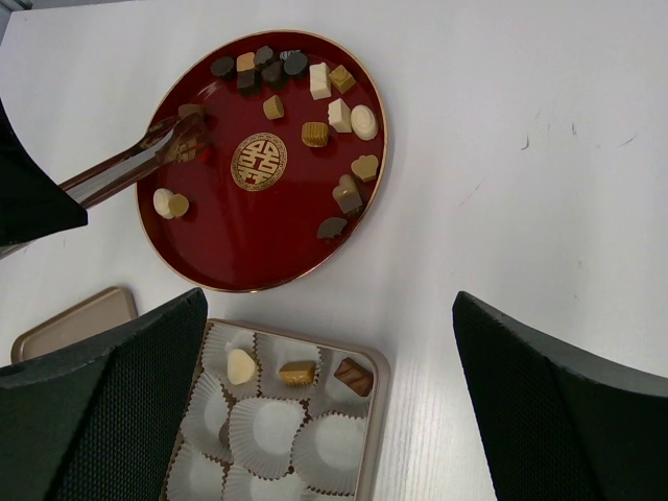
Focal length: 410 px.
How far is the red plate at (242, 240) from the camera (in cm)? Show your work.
Physical size ~ 29.6 cm
Edges: (232, 291), (295, 33)
Apparent size = sqrt((295 - 232)**2 + (291 - 33)**2) = 266 px
Depth = focal length * physical size / apparent size = 410 * 29.6 / 266 = 45.6 cm
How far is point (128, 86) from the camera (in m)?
0.557
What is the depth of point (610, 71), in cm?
37.2
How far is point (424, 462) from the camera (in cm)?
35.2
